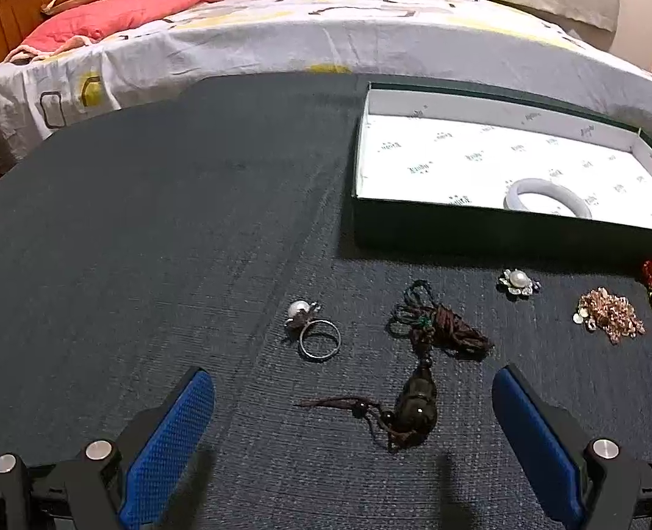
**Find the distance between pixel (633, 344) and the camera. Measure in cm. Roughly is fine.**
It's roughly 16 cm from the lens.

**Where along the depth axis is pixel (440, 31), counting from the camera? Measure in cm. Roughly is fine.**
I'd estimate 51 cm.

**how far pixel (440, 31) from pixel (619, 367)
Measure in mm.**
My estimate is 564 mm.

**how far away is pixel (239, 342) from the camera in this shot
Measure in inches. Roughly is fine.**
Estimated at 7 in.

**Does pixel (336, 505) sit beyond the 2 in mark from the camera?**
Yes

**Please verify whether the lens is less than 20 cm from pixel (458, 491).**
Yes

